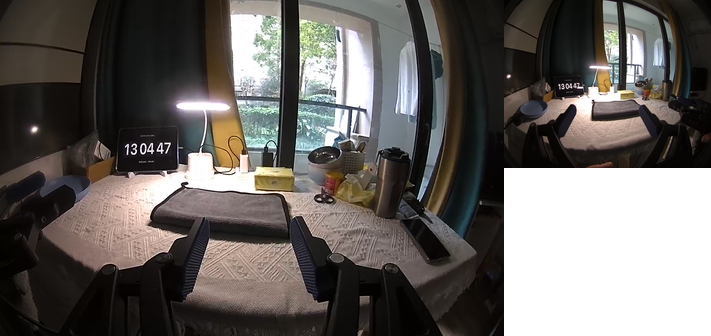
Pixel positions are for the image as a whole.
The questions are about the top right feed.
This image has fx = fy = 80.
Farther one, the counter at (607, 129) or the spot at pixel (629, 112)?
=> the spot at pixel (629, 112)
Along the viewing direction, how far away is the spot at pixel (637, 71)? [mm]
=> ~2669 millimeters
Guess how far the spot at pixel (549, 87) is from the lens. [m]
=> ~0.500 meters
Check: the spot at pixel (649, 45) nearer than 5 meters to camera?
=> yep
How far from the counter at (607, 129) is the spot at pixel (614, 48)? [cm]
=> ~254.7 centimeters
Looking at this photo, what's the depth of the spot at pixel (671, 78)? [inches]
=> ~70.2 inches
